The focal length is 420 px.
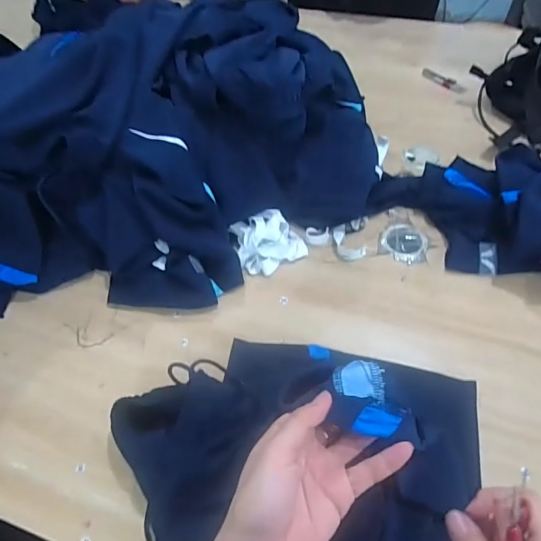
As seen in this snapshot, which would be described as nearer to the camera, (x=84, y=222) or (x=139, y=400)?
(x=139, y=400)

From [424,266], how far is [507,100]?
0.393 metres

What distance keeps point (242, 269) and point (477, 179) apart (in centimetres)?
38.1

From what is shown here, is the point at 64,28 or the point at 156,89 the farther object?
the point at 64,28

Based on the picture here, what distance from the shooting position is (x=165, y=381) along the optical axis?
52.8cm

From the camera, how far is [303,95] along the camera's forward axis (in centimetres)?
56.5

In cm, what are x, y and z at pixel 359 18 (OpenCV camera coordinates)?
(21.4, -60.6, 100.9)

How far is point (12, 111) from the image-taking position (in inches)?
21.08

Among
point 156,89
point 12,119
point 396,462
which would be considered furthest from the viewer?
point 156,89

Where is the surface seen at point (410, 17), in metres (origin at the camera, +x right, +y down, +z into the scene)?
(0.334, -0.605, 1.003)

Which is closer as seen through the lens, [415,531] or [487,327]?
[415,531]

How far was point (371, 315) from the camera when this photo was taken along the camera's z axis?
1.859 ft

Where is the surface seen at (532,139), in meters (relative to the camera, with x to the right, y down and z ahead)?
(0.455, -0.227, 0.727)

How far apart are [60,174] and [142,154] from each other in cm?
10.8

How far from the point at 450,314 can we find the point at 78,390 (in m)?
0.491

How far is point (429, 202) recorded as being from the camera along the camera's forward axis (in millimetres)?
647

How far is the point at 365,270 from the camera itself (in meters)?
0.607

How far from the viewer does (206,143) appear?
22.64 inches

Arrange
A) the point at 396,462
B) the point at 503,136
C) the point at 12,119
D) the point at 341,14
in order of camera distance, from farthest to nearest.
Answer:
the point at 341,14 → the point at 503,136 → the point at 12,119 → the point at 396,462

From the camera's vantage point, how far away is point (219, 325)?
1.860 ft

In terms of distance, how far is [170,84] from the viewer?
595 mm

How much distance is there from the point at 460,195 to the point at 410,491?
42.0 centimetres

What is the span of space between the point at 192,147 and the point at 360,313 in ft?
1.056
